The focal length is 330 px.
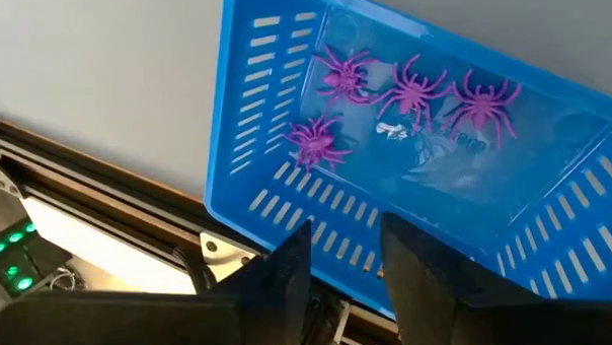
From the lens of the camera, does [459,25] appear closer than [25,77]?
Yes

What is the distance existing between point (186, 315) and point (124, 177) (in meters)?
0.283

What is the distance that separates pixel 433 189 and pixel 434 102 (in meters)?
0.047

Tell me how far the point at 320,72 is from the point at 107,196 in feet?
0.768

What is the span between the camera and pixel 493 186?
6.18 inches

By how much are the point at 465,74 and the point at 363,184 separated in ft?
0.255

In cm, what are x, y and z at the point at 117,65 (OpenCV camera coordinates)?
(-12.6, -7.1, 21.7)

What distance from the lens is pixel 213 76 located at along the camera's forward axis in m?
0.191

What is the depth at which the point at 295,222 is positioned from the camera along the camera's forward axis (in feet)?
0.562

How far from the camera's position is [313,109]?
17.5 centimetres

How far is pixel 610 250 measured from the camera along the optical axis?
11.2cm

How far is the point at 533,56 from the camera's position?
0.411ft

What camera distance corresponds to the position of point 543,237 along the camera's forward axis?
0.144 meters

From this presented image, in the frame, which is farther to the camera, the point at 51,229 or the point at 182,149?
the point at 51,229

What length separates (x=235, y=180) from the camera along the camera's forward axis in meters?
0.164

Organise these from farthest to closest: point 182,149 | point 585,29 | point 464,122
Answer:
1. point 182,149
2. point 464,122
3. point 585,29

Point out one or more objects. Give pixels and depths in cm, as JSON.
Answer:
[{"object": "blue slotted bin", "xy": [274, 198], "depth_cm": 17.7}]

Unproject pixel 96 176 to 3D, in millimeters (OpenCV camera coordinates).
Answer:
(-184, 3, 287)
